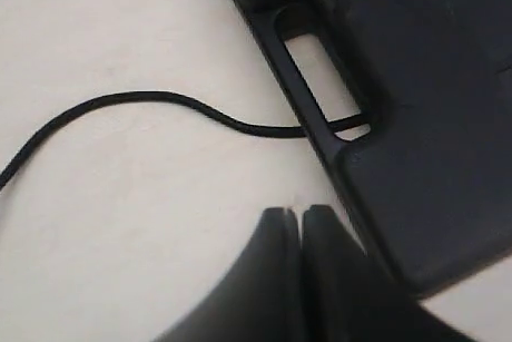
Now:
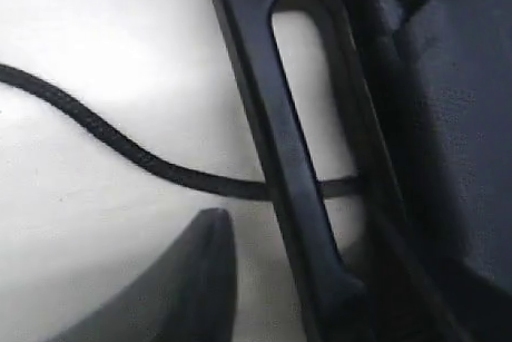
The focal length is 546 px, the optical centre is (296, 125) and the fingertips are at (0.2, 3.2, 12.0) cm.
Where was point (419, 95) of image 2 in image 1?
[349, 33]
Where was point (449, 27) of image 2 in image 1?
out of view
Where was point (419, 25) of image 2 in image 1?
[341, 1]
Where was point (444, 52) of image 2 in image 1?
[356, 9]
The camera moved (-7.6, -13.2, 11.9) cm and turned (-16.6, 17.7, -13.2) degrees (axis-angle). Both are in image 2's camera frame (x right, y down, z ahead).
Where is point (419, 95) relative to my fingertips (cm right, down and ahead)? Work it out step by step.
Match in image 1: (349, 33)
Lens distortion: small
Without the rotation = (349, 33) rotated by (16.6, -17.7, 13.2) degrees = (218, -149)
Parallax in y = -149 − 95 = -244 px
Pixels from centre = -149 − 125 = -274 px
Depth = (focal length × move down − pixels from centre × move ahead) ÷ parallax = (546 × (-13.2) − (-274) × 11.9) ÷ (-244) = (-7207.2 − (-3260.6)) ÷ (-244) = -3946.6 ÷ (-244) = 16.2 cm
Right of the camera = (x − centre x) × depth ÷ focal length = (419 − 296) × 16.2 ÷ 546 = 3.6 cm
Down from the camera = (y − centre y) × depth ÷ focal length = (95 − 125) × 16.2 ÷ 546 = -0.9 cm
From the fingertips = (right, down, depth) − fingertips = (3.6, -0.9, 16.2) − (0.2, 3.2, 12.0) = (3.4, -4.1, 4.2) cm
Would the fingertips close on that exact spot? no
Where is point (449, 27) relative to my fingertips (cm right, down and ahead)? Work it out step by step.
Match in image 1: out of view, so can't triangulate
Depth ≈ 16.4 cm
Right of the camera = (x − centre x) × depth ÷ focal length = (449 − 296) × 16.4 ÷ 546 = 4.6 cm
Down from the camera = (y − centre y) × depth ÷ focal length = (27 − 125) × 16.4 ÷ 546 = -2.9 cm
From the fingertips = (right, down, depth) − fingertips = (4.6, -2.9, 16.4) − (0.2, 3.2, 12.0) = (4.4, -6.1, 4.4) cm
Would the fingertips close on that exact spot? no
